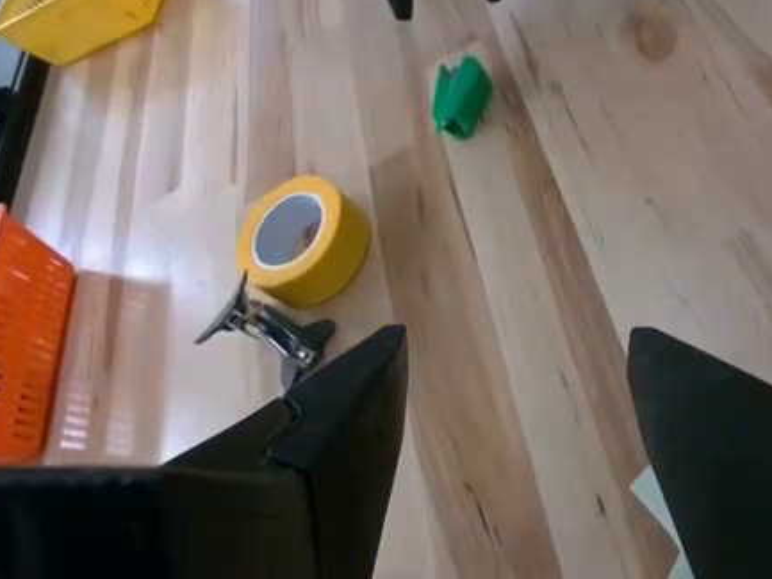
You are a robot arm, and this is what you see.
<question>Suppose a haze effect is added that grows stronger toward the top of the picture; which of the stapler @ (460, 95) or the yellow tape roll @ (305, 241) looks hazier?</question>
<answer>the stapler</answer>
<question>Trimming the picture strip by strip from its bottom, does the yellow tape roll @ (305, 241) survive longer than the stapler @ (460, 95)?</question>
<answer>no</answer>
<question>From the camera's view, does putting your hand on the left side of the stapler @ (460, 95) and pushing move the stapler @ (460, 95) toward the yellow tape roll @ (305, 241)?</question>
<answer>no</answer>
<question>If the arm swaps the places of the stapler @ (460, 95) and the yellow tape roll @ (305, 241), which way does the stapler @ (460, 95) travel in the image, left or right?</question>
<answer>left</answer>
